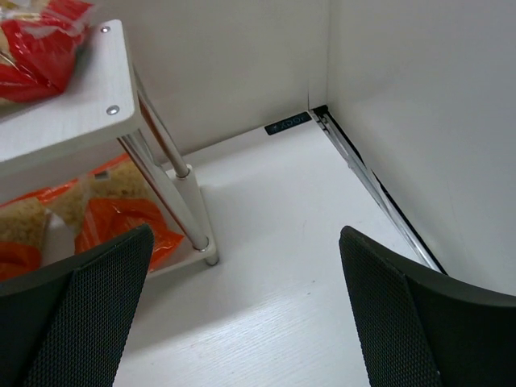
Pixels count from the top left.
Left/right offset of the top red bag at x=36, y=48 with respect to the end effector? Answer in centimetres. 19.3 cm to the left
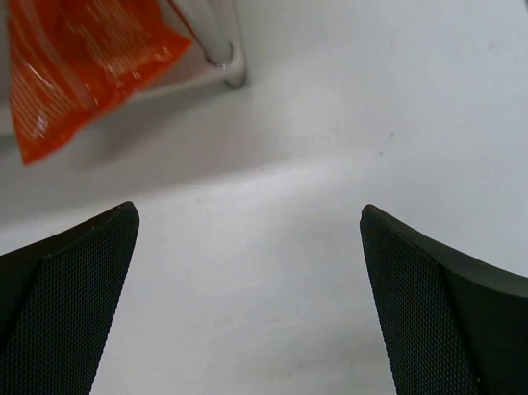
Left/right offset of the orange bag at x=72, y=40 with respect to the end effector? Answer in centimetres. 16.3 cm to the left
